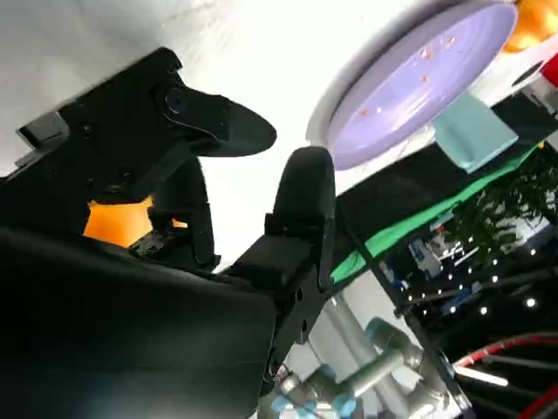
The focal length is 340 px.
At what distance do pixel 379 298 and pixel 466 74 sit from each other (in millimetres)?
1569

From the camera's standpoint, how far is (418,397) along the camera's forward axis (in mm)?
1545

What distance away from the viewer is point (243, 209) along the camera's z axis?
38.8 cm

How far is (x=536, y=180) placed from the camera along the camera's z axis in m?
3.489

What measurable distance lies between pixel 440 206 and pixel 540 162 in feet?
11.050

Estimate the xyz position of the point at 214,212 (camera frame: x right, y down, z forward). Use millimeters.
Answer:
(-66, 0, 351)

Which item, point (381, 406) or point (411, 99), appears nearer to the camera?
point (411, 99)

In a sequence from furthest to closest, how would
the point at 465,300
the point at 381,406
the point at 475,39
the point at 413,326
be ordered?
1. the point at 465,300
2. the point at 381,406
3. the point at 413,326
4. the point at 475,39

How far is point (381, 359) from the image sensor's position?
131.1 centimetres

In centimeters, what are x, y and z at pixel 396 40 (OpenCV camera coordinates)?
(8.8, -13.0, 25.6)

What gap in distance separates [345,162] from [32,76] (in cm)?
29.4

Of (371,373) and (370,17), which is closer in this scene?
(370,17)

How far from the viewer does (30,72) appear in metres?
0.131

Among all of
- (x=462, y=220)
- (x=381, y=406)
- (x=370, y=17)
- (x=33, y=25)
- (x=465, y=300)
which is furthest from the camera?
(x=465, y=300)

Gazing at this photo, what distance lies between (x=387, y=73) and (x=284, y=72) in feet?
0.246

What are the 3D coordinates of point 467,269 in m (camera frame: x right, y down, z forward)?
(2.729, 0.818, 4.922)

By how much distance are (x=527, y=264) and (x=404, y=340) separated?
13.405 feet

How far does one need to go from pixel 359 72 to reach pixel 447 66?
0.132m

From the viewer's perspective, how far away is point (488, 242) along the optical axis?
3962mm

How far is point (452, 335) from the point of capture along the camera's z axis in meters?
5.068

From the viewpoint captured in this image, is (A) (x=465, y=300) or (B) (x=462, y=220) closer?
(B) (x=462, y=220)

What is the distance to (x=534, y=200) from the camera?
352.4 cm

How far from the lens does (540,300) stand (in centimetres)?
434.7
